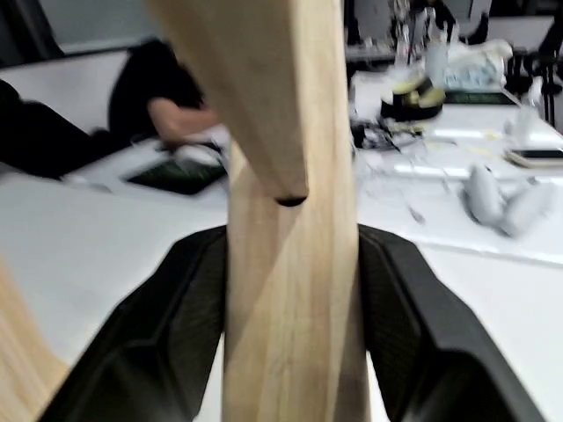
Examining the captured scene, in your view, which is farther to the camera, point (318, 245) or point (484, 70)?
point (484, 70)

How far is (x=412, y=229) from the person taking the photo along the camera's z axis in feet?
1.359

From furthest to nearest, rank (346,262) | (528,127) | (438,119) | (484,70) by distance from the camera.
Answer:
(484,70) → (438,119) → (528,127) → (346,262)

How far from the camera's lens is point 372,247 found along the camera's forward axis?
7.4cm

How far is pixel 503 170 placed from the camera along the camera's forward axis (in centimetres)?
54.5

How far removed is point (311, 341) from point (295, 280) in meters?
0.018

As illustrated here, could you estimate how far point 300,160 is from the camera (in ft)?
0.201

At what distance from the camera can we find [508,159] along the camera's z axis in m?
0.587

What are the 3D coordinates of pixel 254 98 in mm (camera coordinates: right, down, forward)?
(-5, -20, 42)

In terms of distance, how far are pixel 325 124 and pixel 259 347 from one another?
73 mm

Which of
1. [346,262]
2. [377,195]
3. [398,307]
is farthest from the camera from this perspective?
[377,195]

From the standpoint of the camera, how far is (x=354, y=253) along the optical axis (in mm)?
80

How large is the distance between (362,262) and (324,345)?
0.086ft

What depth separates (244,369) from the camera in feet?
0.249

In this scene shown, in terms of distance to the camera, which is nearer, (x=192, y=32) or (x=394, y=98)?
(x=192, y=32)

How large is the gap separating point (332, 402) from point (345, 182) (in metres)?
0.064

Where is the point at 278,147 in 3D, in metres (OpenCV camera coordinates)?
(-0.002, -0.016, 0.056)

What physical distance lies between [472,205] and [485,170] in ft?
0.216

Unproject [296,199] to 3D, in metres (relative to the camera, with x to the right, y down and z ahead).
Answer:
(0.003, -0.007, 0.082)

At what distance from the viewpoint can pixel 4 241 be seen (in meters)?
0.465

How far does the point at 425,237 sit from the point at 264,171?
1.295 feet

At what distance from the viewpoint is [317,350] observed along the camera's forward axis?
0.248 feet

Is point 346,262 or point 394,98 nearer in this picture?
point 346,262
